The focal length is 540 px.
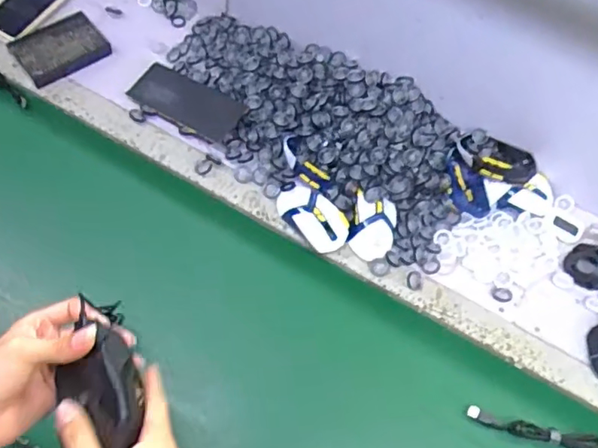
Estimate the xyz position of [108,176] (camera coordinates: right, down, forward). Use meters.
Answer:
(-0.283, -0.071, 0.792)

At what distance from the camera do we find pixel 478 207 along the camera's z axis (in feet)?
2.72

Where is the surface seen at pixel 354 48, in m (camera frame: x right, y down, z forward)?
(0.088, -0.279, 0.863)

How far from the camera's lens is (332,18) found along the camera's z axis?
2.760 ft

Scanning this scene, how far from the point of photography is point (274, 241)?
776mm

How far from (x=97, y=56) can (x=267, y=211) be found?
0.37 metres

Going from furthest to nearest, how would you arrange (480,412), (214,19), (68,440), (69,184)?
(214,19), (69,184), (480,412), (68,440)

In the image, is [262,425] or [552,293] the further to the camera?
[552,293]

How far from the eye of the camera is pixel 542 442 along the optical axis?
0.71 metres

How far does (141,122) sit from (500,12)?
1.719 feet

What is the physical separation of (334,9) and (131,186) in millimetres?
408

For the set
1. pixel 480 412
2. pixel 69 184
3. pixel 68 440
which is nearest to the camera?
pixel 68 440

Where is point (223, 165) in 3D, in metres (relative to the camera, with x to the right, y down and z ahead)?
(-0.115, -0.088, 0.810)

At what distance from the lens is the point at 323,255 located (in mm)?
774

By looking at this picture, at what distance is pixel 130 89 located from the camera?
0.81 m

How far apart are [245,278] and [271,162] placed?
17.8 centimetres

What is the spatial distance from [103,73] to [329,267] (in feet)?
1.50

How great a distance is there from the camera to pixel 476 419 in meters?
0.71

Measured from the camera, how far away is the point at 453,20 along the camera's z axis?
750 mm

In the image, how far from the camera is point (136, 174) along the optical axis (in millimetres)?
794

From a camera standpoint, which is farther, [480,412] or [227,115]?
[227,115]

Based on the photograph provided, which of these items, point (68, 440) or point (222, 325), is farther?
point (222, 325)

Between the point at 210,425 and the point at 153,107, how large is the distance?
0.47 meters
